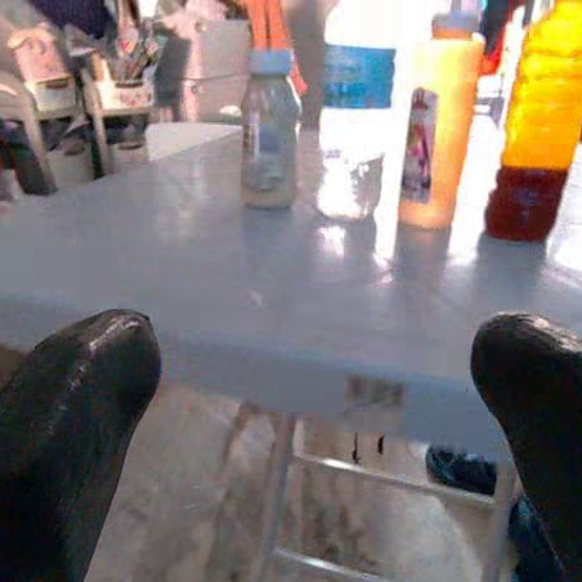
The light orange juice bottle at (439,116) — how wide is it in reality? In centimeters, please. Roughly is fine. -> roughly 5 centimeters
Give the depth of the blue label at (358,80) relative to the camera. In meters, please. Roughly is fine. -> The depth is 0.41 meters.
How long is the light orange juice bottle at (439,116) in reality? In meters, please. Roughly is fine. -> I'd say 0.15 meters.
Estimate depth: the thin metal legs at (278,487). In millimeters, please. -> Around 859 millimeters.
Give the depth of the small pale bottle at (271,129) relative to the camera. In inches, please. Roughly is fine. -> Looks like 18 inches.
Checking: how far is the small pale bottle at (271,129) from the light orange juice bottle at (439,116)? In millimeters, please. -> ~141 millimeters
